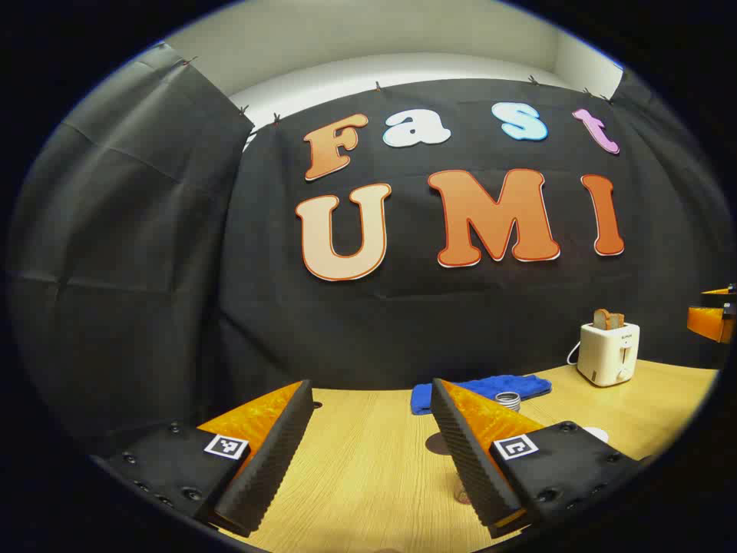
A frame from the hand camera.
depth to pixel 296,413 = 10.7cm
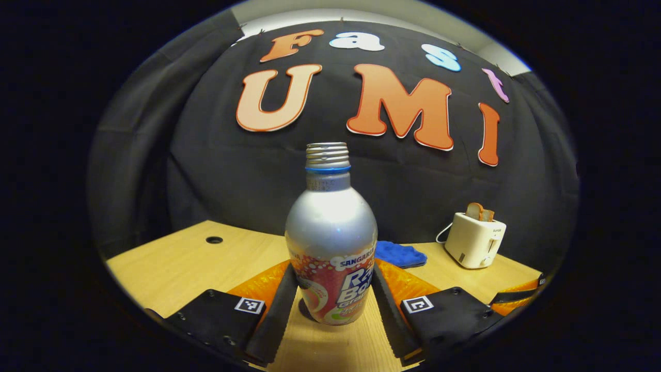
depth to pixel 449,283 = 24.1cm
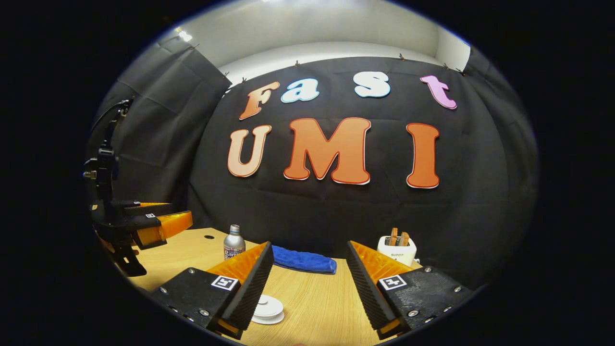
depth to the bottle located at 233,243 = 31.8cm
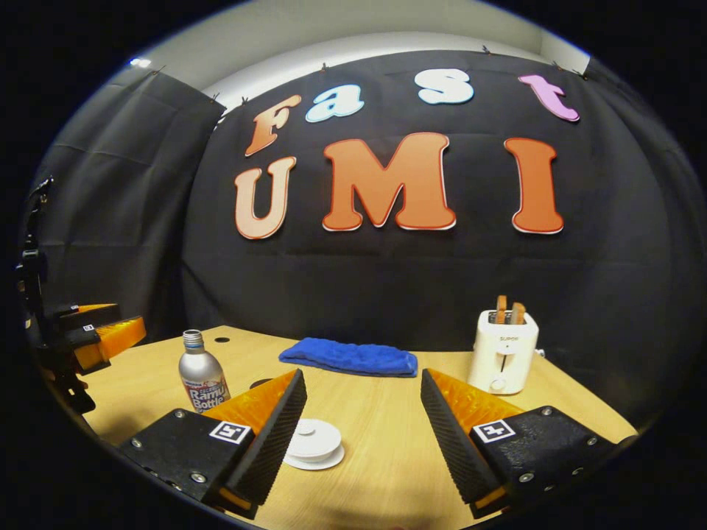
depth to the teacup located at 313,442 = 17.9cm
